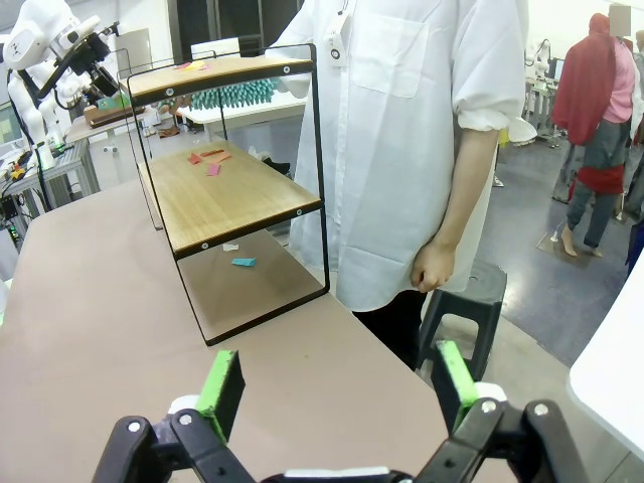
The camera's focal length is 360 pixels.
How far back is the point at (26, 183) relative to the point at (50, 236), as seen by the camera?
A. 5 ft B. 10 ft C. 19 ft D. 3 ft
D

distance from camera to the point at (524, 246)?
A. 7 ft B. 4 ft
A

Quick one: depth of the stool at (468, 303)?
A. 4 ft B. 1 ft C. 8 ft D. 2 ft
A

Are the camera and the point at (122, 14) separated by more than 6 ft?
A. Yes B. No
A

